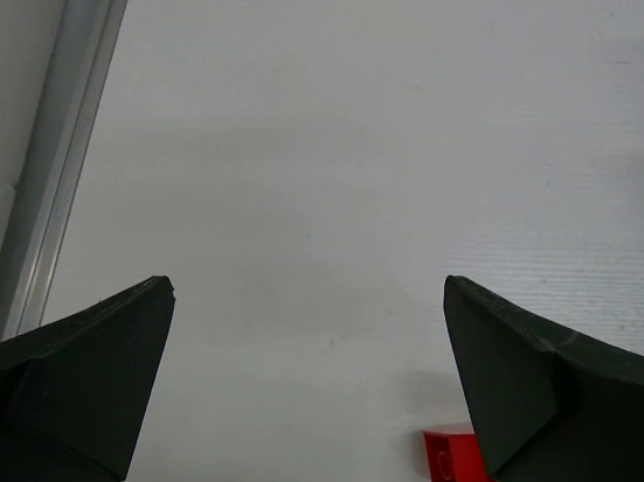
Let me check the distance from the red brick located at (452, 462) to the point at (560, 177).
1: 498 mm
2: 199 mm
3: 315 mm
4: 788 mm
2
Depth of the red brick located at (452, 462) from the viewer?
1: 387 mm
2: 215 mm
2
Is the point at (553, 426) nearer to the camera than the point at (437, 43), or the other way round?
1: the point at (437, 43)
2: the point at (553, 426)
2
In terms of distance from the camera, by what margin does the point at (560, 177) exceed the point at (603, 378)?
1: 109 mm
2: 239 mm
2
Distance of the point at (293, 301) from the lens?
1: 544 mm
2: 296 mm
2
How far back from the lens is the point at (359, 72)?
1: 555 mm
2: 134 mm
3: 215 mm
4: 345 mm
4
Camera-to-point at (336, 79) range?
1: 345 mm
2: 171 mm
1
